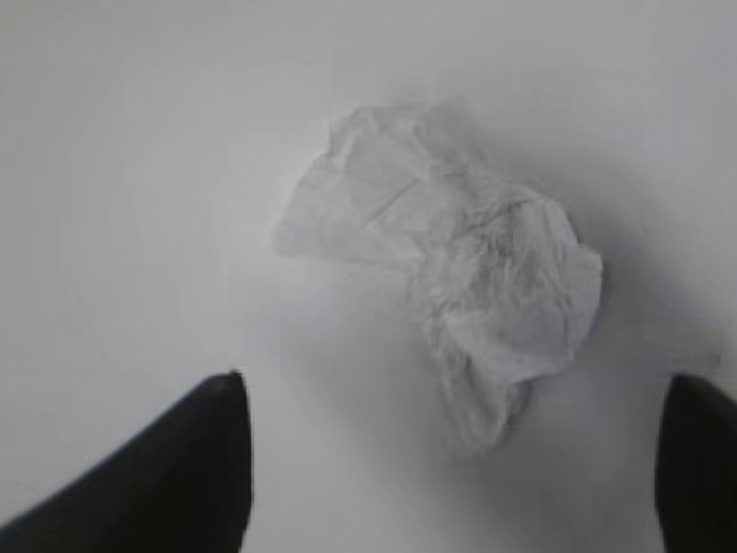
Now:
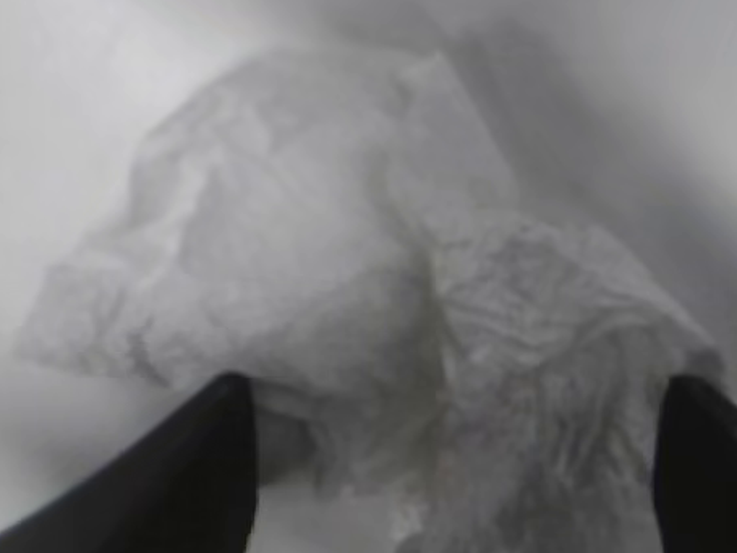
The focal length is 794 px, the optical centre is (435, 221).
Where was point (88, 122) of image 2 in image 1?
[285, 160]
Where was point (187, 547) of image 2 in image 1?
on the gripper
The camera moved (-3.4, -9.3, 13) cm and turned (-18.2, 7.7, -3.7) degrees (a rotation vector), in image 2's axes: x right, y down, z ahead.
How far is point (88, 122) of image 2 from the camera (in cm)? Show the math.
Same point in image 1: (285, 160)
Lens distortion: small
Without the rotation = (285, 160) rotated by (18.2, -7.7, 3.7) degrees = (166, -132)
Disparity in y = -132 − 122 = -254 px
Pixels from centre = -132 − 221 = -353 px
Depth = (focal length × move down − pixels from centre × move ahead) / disparity = (794 × (-9.3) − (-353) × 13) / (-254) = (-7384.2 − (-4589)) / (-254) = -2795.2 / (-254) = 11.0 cm
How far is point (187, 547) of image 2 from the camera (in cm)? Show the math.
Same point in image 1: it moves with the camera, so can't triangulate
Depth by eye ≈ 9.3 cm
